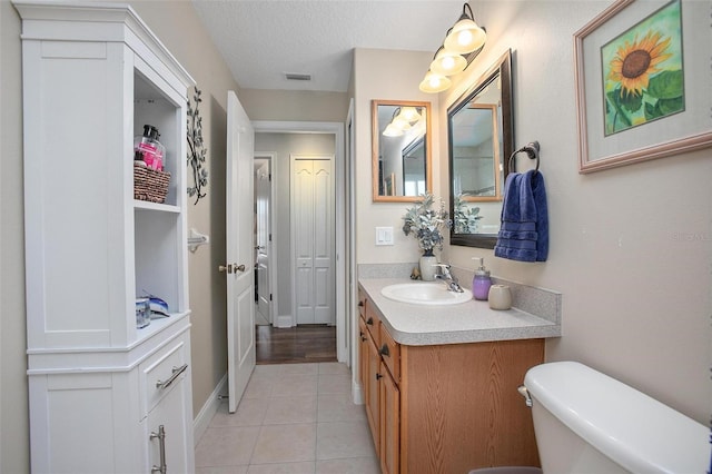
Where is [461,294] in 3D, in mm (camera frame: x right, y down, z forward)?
(520, 283, 1416)

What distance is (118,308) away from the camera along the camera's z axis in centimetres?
78

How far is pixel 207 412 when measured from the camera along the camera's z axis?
1811 mm

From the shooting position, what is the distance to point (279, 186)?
11.8ft

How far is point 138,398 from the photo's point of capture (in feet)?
2.65

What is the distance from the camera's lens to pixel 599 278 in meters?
0.86

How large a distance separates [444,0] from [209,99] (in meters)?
1.54

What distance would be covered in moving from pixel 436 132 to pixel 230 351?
2.05 m

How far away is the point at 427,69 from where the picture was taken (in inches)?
79.4

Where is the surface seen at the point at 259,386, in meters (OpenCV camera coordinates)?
(-0.75, 1.17, 2.24)

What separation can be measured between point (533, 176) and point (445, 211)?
0.81m

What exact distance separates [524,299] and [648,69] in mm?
810

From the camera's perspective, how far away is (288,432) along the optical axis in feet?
5.66

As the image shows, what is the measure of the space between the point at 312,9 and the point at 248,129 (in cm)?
101

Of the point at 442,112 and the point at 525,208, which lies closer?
the point at 525,208

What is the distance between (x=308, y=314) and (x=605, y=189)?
3.33 meters

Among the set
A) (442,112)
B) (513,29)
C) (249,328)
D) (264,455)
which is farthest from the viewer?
(249,328)

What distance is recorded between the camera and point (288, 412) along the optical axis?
192cm

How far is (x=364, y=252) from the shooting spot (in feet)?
6.38

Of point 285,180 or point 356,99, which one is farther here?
point 285,180

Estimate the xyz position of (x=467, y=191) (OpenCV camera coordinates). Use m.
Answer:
(0.64, -0.26, 1.63)

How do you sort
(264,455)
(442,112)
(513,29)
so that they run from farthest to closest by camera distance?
(442,112) → (264,455) → (513,29)

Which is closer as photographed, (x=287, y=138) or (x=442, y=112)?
(x=442, y=112)
